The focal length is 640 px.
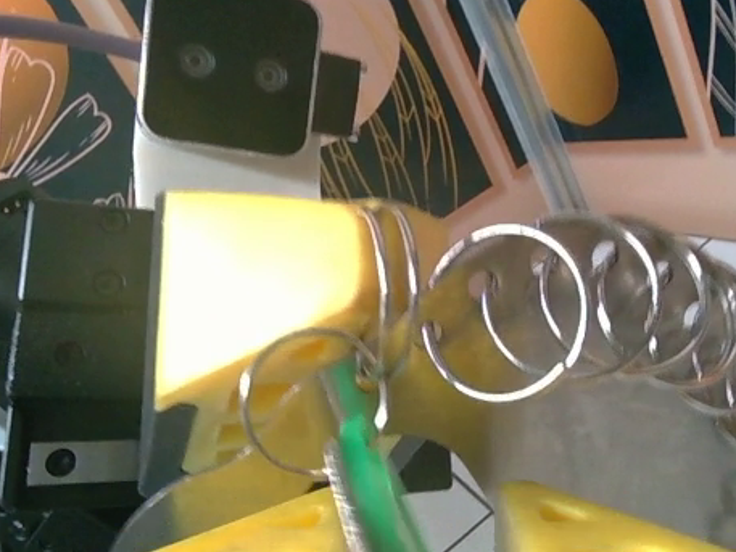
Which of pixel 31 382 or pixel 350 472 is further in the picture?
pixel 31 382

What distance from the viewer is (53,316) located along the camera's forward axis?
14.1cm

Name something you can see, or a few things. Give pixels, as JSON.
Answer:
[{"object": "key", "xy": [385, 509]}, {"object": "keyring", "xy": [612, 313]}]

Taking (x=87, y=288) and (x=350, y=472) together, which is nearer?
(x=350, y=472)

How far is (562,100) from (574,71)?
55 millimetres

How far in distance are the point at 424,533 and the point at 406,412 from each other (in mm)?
480

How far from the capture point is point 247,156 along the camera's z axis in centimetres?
16.7

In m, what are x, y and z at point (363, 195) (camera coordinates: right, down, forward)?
(-0.005, -0.103, 0.821)

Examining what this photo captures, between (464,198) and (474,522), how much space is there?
47.6cm

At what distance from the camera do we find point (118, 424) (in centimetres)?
14.4

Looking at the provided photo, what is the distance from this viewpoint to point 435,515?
542 mm

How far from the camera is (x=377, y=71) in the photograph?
80.2 cm

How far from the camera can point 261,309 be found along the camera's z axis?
88mm

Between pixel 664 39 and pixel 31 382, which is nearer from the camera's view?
pixel 31 382

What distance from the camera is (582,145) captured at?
2.761 ft

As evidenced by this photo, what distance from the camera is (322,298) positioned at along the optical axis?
0.084m

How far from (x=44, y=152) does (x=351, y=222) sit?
0.699 metres

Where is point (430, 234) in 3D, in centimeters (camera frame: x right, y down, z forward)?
(0.9, -0.6, 9.3)
